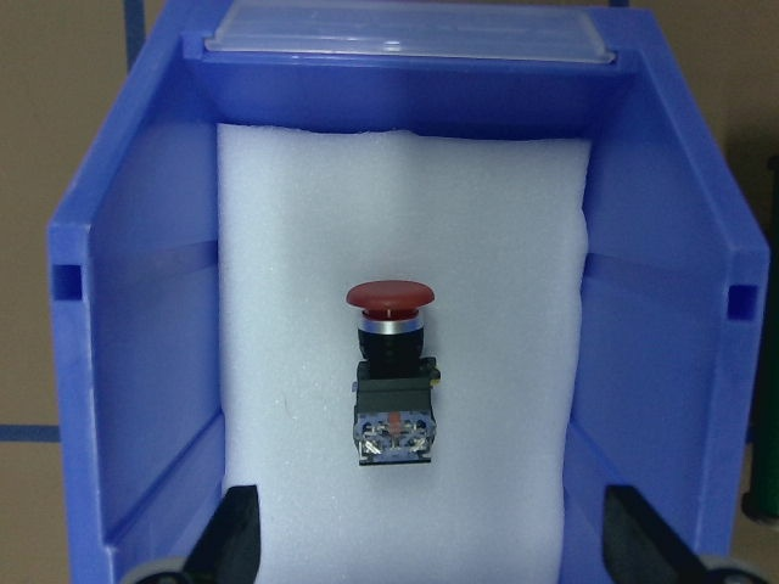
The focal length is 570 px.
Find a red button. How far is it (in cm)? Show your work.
Pixel: (385, 298)
Opposite edges: (347, 299), (432, 299)
Span in the image = 432 - 347 = 85 px
Physical span ≈ 3.7 cm
Depth = focal length * physical span / span in the image = 570 * 3.7 / 85 = 24.8 cm
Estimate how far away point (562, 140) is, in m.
0.258
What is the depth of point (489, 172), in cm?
25.9
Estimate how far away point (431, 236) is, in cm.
26.5
